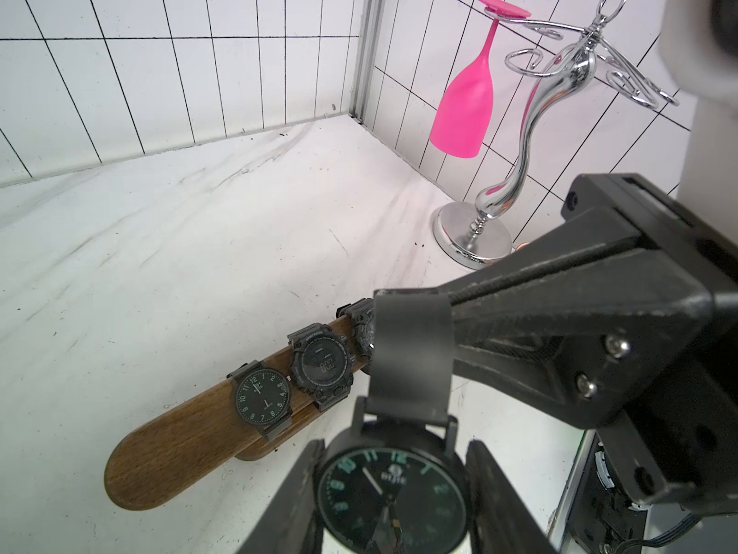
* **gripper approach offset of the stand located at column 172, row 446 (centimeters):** 7
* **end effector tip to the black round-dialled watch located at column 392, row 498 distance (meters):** 0.02
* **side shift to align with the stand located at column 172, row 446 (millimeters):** left: 142
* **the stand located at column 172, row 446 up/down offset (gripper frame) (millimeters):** down: 97
